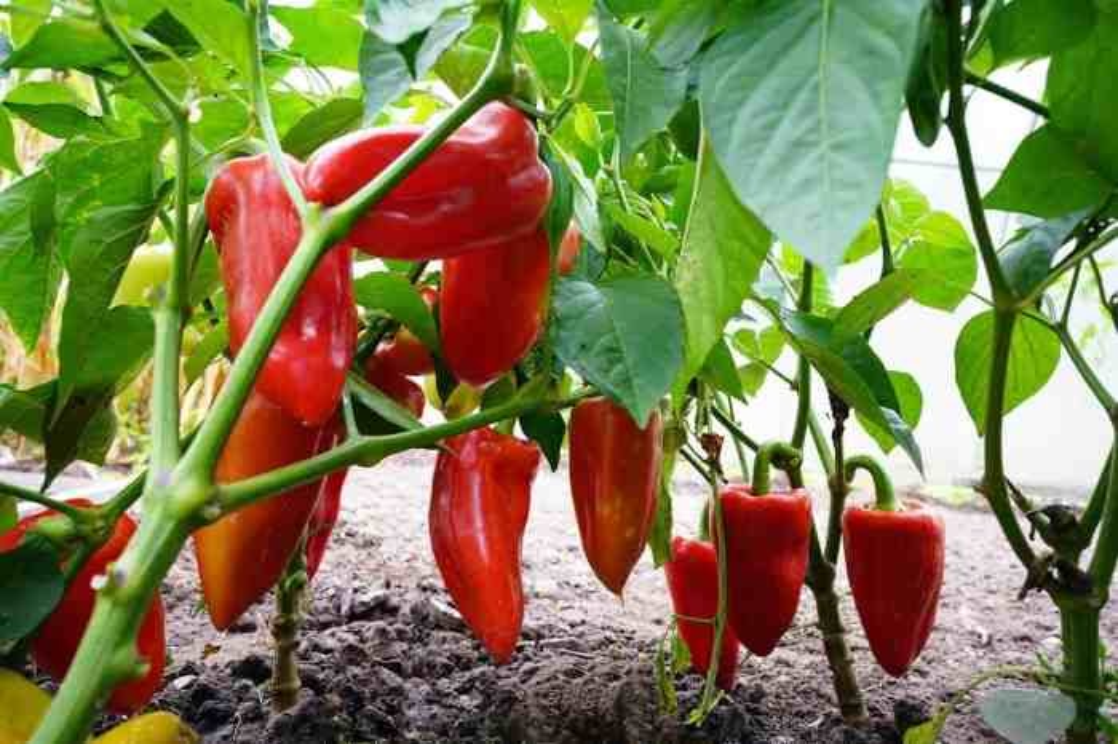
The span of the curved pepper @ (257,270) from edge to edge is 0.06 m.
Judging from the image, the curved pepper @ (257,270) is about 0.12 m long.
The estimated depth of the plant branch @ (1008,94) from the camera is 0.76 m.
